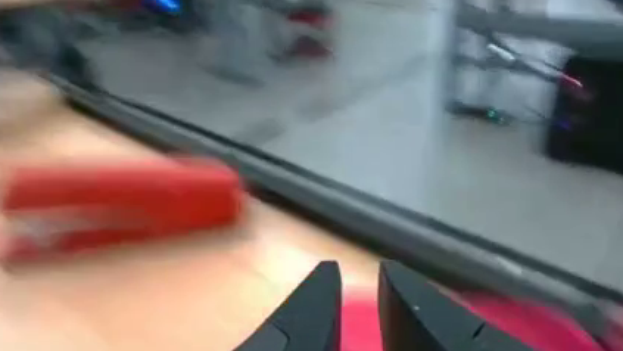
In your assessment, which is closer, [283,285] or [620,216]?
[283,285]

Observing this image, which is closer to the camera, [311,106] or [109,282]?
[109,282]

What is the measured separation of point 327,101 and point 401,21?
1.934m

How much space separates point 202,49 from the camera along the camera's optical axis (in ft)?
12.803

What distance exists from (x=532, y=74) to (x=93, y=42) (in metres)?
3.522

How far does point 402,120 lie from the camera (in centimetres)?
259.0

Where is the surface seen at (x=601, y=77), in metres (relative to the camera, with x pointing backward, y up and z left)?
(-1.948, 0.399, -1.185)

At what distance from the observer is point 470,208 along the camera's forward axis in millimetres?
1844

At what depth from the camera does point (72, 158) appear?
47.6 centimetres

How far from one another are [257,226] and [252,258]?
3.8 centimetres

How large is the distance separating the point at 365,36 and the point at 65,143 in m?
3.806

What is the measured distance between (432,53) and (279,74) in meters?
1.164

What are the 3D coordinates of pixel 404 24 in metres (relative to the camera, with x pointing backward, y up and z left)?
(-4.335, 1.352, -0.834)

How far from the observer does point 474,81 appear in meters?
2.856

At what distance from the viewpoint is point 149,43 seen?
13.465 ft

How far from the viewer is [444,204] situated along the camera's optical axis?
1880 millimetres

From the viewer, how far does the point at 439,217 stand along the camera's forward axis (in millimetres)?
1799

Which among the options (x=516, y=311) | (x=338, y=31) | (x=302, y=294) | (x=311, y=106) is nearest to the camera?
(x=302, y=294)

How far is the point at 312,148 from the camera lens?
2347mm

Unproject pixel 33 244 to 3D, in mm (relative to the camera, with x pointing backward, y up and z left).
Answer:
(-328, -48, 193)

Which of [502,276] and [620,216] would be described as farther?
[620,216]

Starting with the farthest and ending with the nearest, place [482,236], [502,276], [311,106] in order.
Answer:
[311,106], [482,236], [502,276]

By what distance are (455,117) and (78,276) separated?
2501 millimetres
